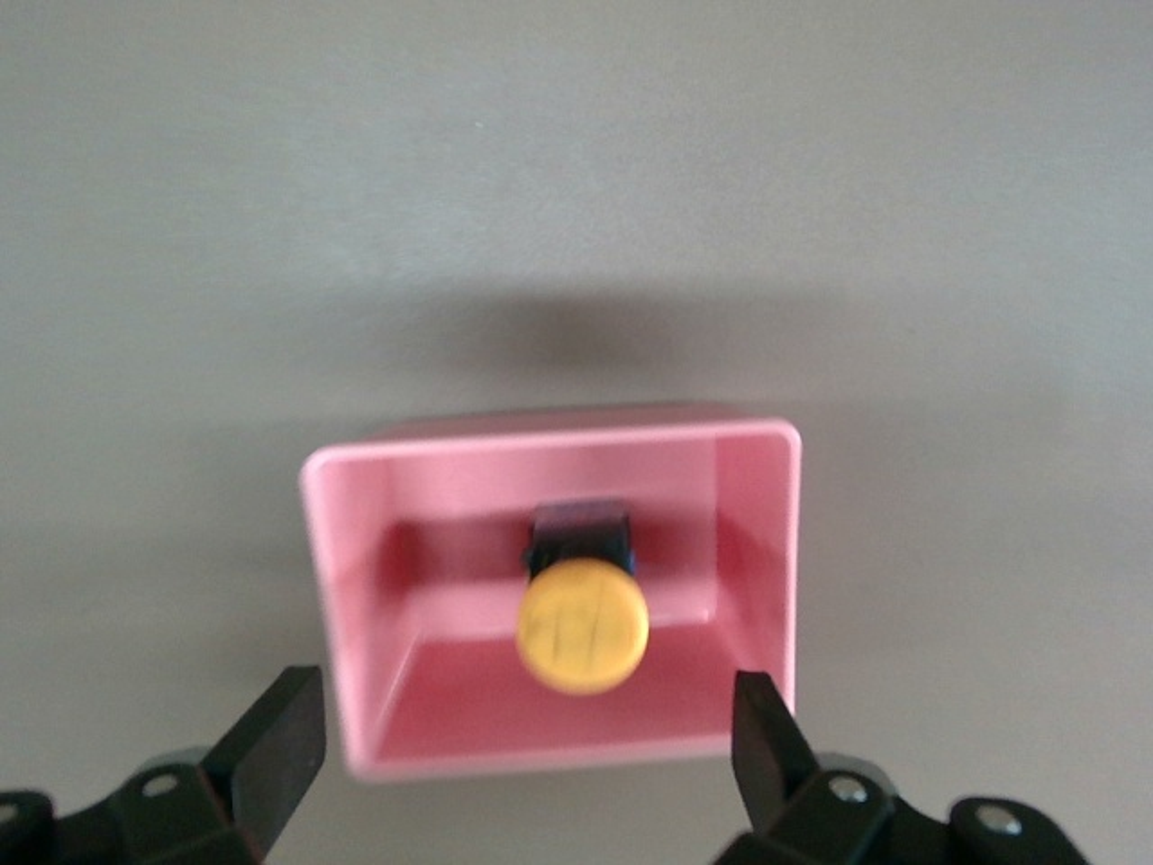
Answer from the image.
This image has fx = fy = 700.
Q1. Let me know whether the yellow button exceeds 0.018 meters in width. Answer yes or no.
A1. yes

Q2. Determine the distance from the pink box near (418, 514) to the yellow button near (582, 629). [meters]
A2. 0.100 meters

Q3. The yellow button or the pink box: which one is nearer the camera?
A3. the yellow button

